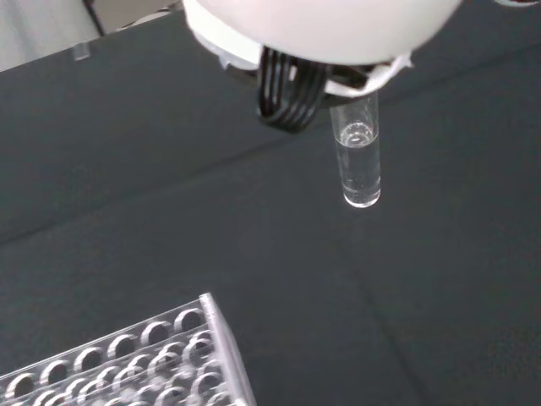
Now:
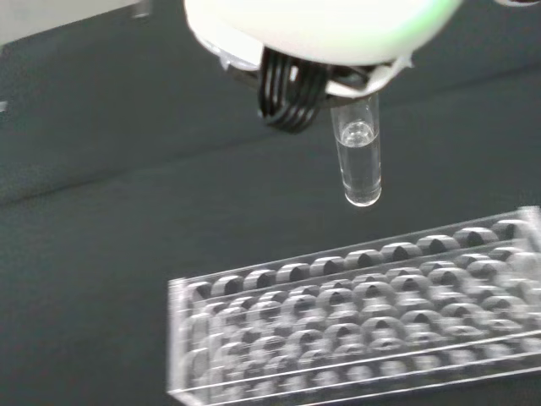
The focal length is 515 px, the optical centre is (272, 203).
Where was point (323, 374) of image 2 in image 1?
out of view
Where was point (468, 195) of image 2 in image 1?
[188, 280]
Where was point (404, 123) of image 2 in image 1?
[138, 214]
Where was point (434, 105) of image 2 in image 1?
[165, 194]
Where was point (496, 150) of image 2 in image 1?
[214, 232]
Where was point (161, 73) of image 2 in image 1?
out of view
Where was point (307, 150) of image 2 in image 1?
[44, 253]
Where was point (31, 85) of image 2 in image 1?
out of view
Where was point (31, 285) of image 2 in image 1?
out of view
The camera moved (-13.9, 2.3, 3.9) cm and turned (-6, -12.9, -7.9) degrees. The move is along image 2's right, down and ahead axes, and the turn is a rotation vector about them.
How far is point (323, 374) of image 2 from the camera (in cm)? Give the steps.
In image 1: out of view, so can't triangulate
Depth by eye: about 37.5 cm
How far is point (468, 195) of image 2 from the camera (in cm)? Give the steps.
In image 1: (188, 280)
Lens distortion: small
Corrected for the turn = (188, 280) rotated by (6, 12.9, 7.9) degrees = (299, 221)
Parallax in x = 299 - 468 = -169 px
Pixels from centre = 299 - 272 = 27 px
Depth = (focal length * move right - pixels from centre * move ahead) / parallax = (515 * (-13.9) - 27 * 3.9) / (-169) = (-7158.5 - 105.3) / (-169) = -7263.8 / (-169) = 43.0 cm
